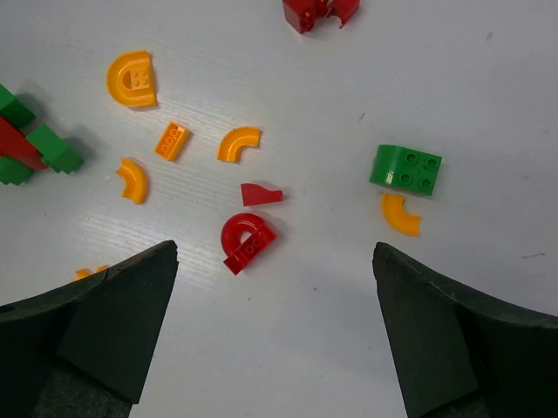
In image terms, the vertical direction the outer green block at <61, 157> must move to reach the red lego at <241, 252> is down.
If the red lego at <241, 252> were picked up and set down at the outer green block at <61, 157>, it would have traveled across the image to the left.
